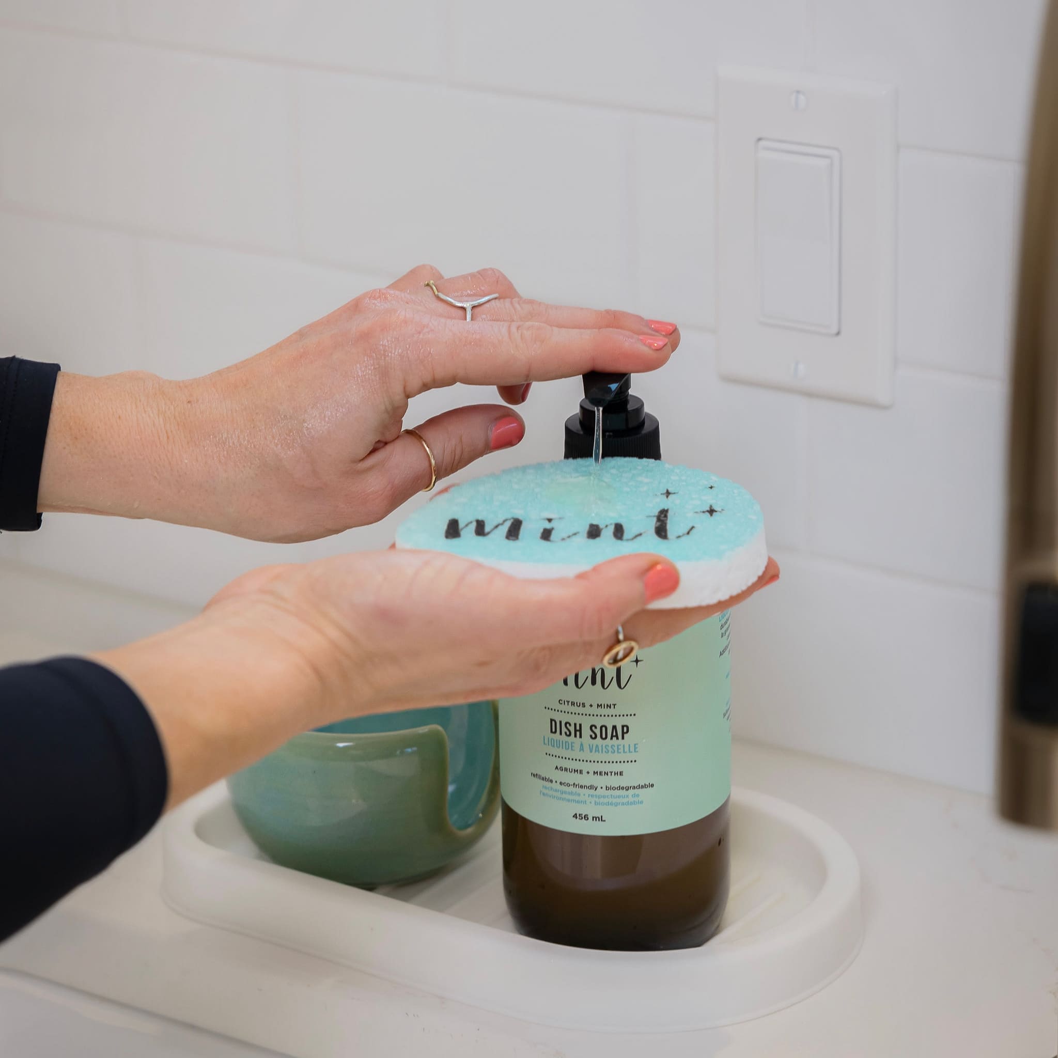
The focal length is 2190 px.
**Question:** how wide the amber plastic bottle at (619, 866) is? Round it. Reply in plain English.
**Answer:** That'd be about 7 cm.

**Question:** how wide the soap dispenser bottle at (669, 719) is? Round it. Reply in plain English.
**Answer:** That'd be about 7 cm.

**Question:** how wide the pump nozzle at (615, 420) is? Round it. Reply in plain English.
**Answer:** That'd be about 3 cm.

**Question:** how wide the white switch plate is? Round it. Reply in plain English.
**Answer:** That'd be about 6 cm.

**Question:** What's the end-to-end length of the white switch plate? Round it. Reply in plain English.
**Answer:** Approximately 11 cm.

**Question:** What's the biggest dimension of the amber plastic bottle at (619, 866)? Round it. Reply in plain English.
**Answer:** 19 cm.

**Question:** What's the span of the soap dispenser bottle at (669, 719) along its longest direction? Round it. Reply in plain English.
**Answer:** Roughly 18 cm at its longest.

